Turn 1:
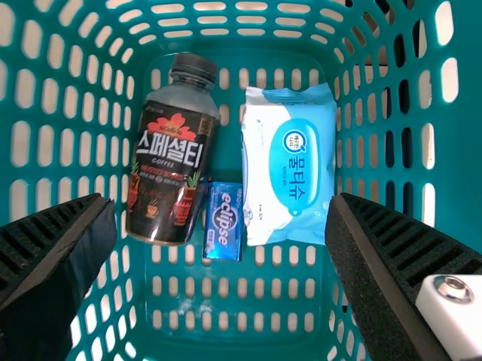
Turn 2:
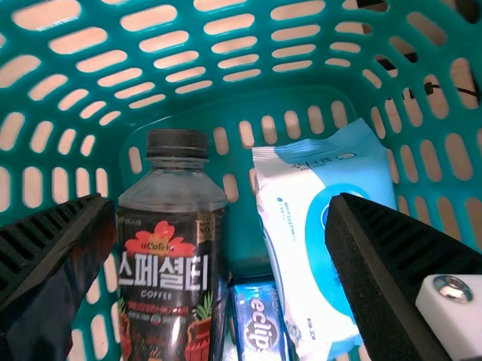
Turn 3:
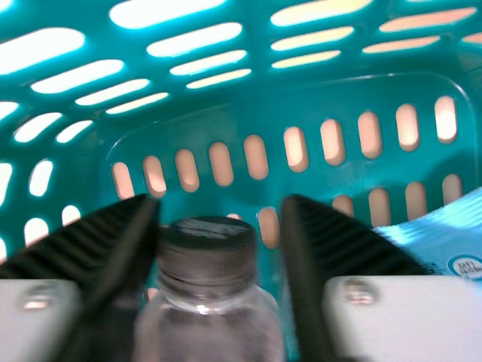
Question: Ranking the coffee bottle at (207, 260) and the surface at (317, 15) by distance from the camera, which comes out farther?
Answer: The coffee bottle at (207, 260).

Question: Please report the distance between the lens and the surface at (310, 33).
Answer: Roughly 8.8 cm.

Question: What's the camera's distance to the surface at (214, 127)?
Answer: Roughly 14.6 cm.

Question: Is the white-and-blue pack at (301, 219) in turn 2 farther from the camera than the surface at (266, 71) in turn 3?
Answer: Yep.

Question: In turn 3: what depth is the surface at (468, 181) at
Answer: Roughly 14.2 cm.

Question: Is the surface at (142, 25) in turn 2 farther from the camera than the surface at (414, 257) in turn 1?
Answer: Yep.

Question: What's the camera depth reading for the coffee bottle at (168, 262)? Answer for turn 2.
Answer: Roughly 16.2 cm.

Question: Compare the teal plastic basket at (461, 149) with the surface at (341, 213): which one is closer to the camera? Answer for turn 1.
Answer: The surface at (341, 213).

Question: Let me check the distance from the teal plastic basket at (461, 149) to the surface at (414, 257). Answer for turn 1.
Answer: Roughly 9.3 cm.

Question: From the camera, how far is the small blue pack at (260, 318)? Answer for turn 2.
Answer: Roughly 20.0 cm.

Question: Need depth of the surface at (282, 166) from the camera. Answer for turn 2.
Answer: Roughly 18.8 cm.

